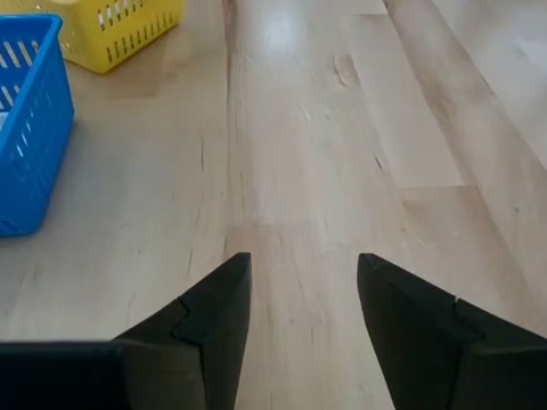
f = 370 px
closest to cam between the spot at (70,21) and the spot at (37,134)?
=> spot at (37,134)
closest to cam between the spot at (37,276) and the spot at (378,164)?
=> spot at (37,276)
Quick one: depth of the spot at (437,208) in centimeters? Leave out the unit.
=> 19.4
